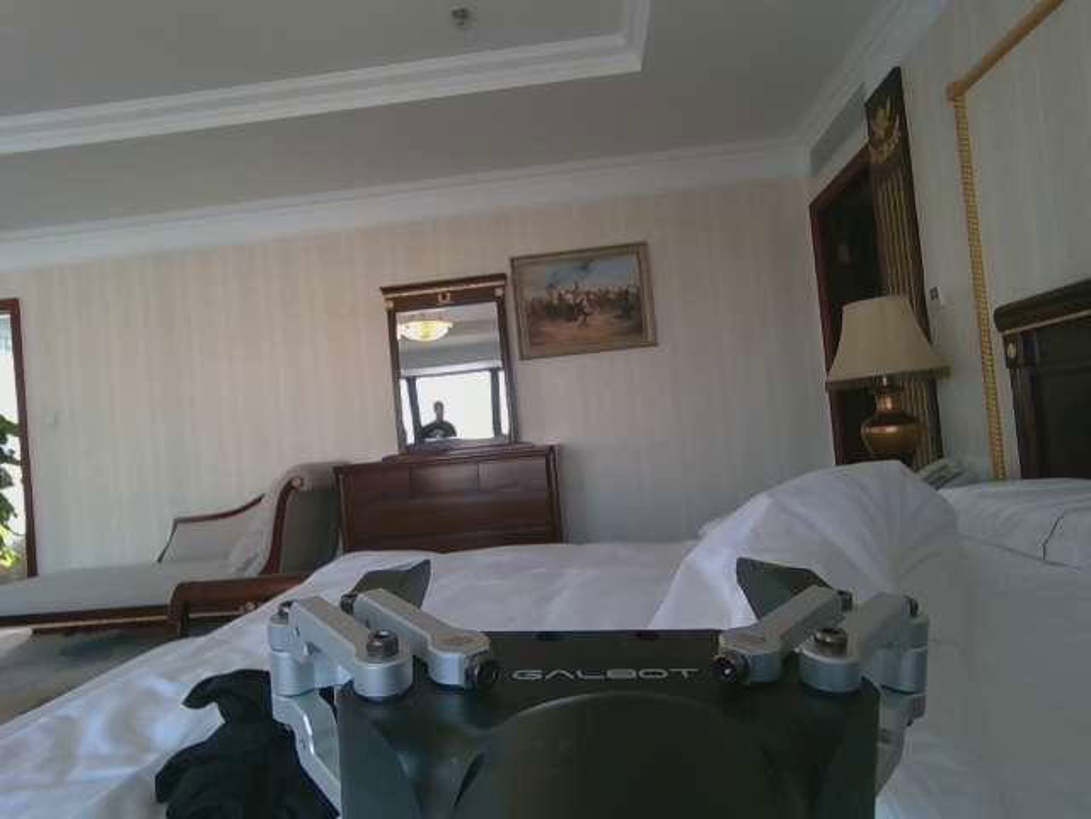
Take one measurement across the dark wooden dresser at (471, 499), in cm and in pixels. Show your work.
Physical span ≈ 111.5 cm
Opposite edges: (341, 510), (555, 492)
Apparent span = √((555 − 341)² + (510 − 492)²) = 215 px
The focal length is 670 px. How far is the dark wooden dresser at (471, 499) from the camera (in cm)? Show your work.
Distance from the camera = focal length × physical span / apparent span = 670 × 111.5 / 215 = 347.5 cm
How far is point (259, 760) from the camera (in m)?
0.59
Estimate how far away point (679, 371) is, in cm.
382.9
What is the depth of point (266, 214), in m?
4.02
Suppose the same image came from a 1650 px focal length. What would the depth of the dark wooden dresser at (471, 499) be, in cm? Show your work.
Distance from the camera = focal length × physical span / apparent span = 1650 × 111.5 / 215 = 855.7 cm
